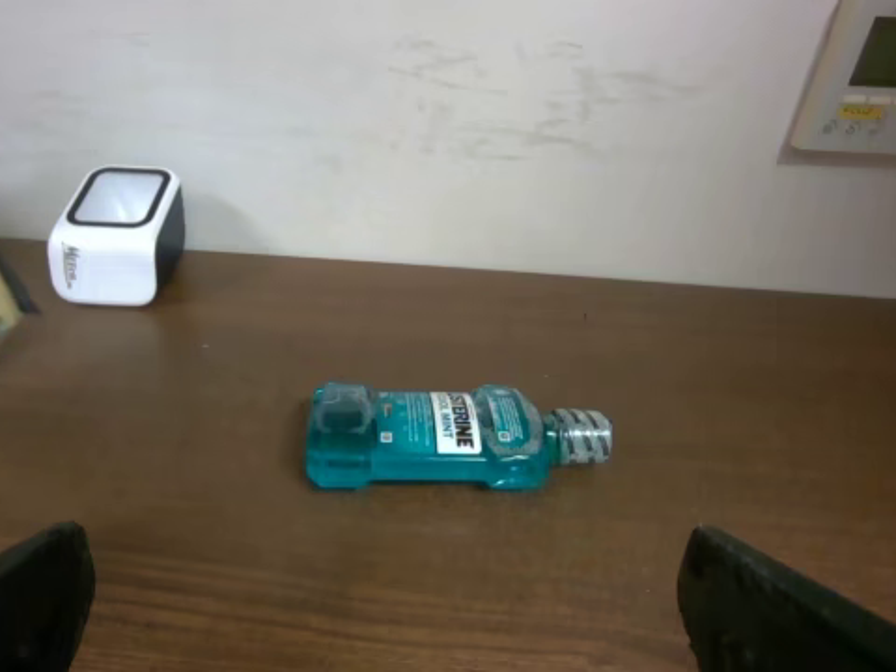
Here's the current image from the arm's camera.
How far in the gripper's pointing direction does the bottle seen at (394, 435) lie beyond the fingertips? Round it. 21 centimetres along the approach axis.
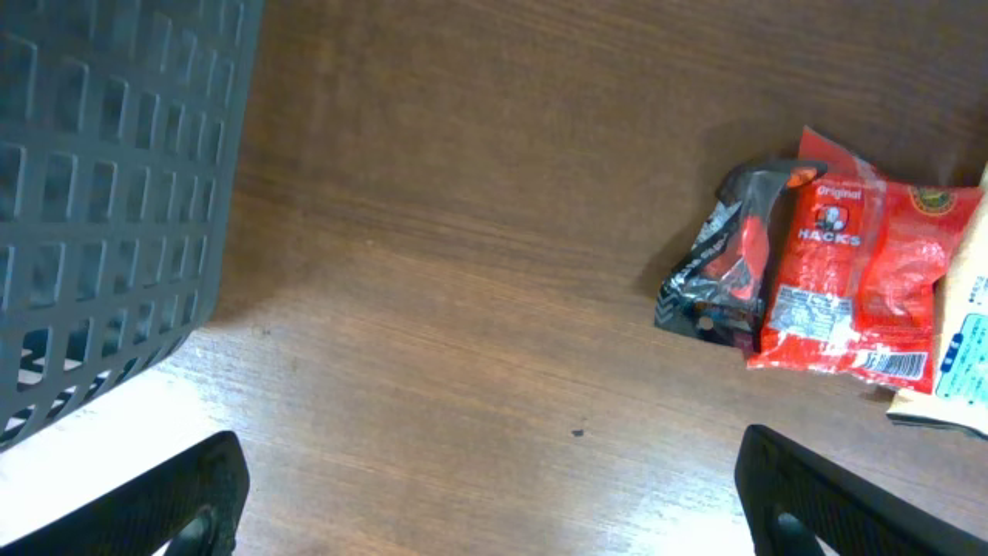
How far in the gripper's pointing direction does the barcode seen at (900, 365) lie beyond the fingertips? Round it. 19 centimetres along the approach axis.
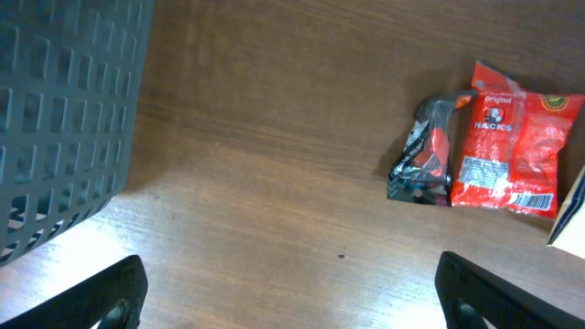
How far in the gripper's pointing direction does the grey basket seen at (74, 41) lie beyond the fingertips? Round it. 17 centimetres along the approach axis.
